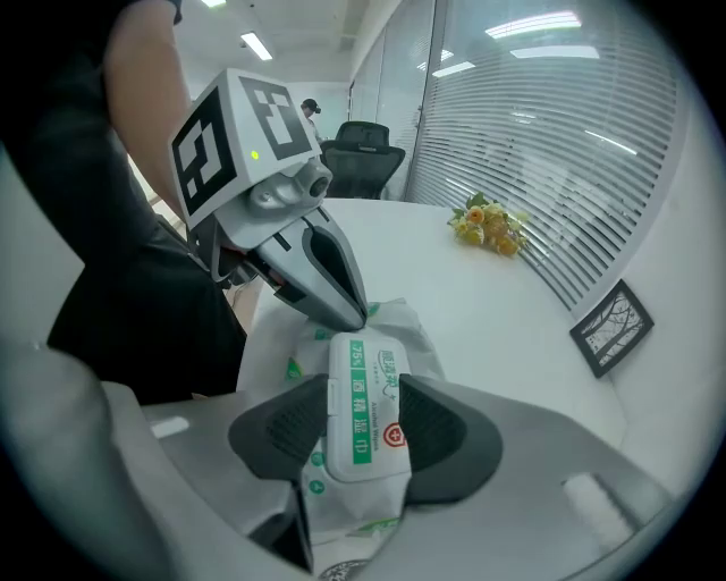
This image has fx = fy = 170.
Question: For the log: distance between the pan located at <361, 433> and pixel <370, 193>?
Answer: This photo doesn't show any pan.

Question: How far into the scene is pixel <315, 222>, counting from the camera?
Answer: 15 cm

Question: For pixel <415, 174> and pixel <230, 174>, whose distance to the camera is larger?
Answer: pixel <415, 174>

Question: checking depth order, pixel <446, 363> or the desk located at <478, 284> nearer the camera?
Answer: pixel <446, 363>

